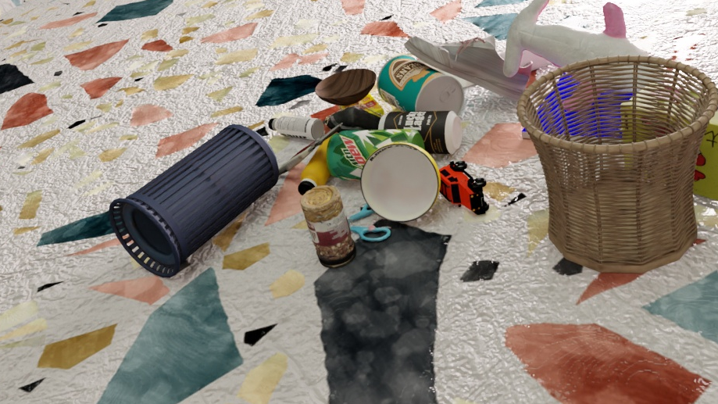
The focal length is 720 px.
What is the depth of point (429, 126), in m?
1.166
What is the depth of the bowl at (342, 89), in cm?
135.0
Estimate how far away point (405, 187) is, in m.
1.029
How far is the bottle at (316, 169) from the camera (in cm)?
120.7
